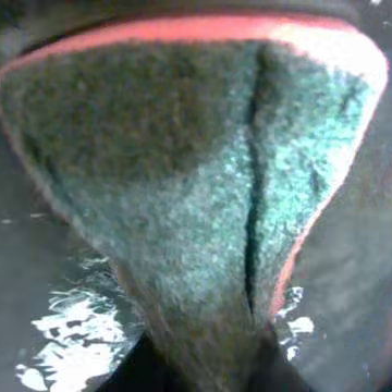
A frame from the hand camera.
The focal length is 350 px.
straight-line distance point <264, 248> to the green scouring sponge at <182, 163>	2.2 centimeters.
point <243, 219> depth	6.1 centimeters.
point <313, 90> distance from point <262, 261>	3.1 centimeters.
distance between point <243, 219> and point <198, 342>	2.5 centimeters.
